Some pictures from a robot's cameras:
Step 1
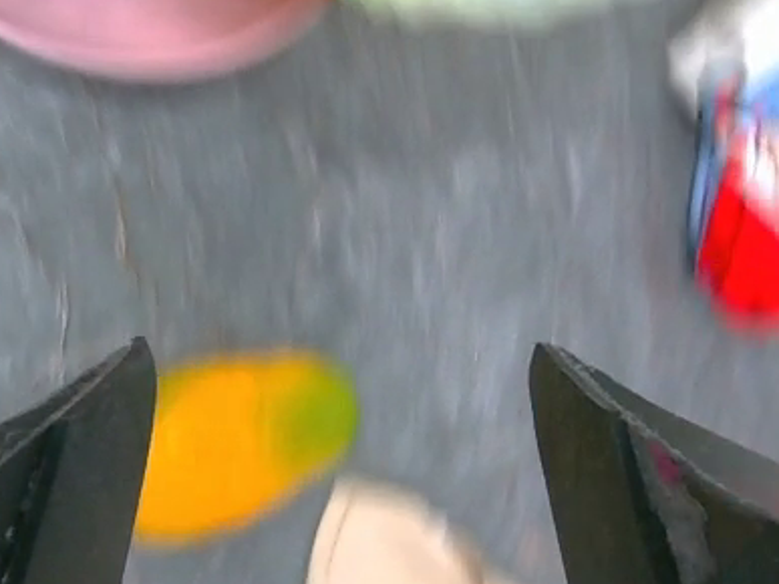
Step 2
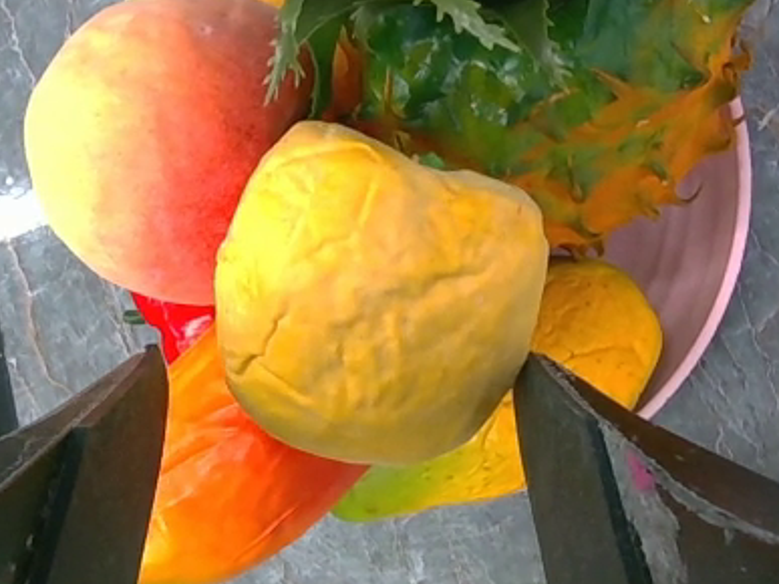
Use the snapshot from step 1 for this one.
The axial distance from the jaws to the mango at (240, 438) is 5.4 centimeters.
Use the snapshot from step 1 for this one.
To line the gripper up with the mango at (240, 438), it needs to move 3.8 centimeters to the left.
